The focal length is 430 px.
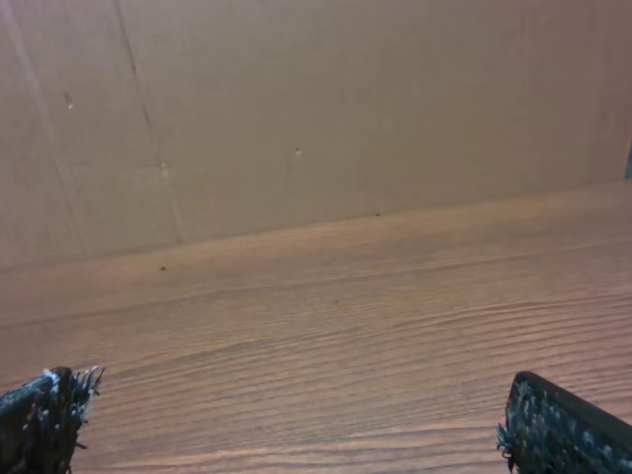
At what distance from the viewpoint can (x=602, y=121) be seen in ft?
1.945

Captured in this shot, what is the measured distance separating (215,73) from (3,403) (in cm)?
53.7

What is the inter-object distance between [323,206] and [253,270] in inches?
6.15

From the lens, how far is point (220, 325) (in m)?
0.438

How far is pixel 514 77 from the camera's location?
563mm

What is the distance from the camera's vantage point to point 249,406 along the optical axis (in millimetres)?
336

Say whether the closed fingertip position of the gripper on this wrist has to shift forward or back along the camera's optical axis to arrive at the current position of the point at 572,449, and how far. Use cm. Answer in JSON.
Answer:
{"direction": "back", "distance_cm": 2.0}

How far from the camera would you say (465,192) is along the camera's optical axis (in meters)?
0.627

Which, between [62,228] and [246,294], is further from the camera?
[62,228]

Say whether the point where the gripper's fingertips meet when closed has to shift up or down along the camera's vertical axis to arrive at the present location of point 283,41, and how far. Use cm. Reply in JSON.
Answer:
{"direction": "up", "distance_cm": 28.0}

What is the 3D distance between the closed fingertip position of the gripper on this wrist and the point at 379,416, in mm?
241

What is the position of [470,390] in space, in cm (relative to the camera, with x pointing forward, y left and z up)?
(32.1, -11.5, -11.4)

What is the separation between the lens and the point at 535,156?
0.609 meters

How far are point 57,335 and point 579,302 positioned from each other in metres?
0.533

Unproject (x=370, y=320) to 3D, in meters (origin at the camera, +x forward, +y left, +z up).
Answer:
(0.411, -0.052, -0.080)

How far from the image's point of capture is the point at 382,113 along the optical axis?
57.6 centimetres

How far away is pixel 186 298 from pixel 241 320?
94 millimetres

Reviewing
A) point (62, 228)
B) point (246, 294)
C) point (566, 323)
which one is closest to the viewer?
point (566, 323)

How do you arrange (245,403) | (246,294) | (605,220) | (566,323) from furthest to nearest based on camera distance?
(605,220), (246,294), (566,323), (245,403)

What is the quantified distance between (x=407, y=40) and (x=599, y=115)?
0.288 meters

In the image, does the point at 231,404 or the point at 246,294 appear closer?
the point at 231,404

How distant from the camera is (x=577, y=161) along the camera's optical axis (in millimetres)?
615

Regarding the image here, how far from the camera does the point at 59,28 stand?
0.513 m

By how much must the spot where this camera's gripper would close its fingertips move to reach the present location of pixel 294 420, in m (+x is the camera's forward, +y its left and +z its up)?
(0.222, 0.013, -0.102)

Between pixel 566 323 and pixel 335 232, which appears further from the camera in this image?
pixel 335 232

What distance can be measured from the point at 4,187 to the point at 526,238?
702mm

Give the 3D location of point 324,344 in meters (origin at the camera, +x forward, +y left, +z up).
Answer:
(0.391, -0.007, -0.098)
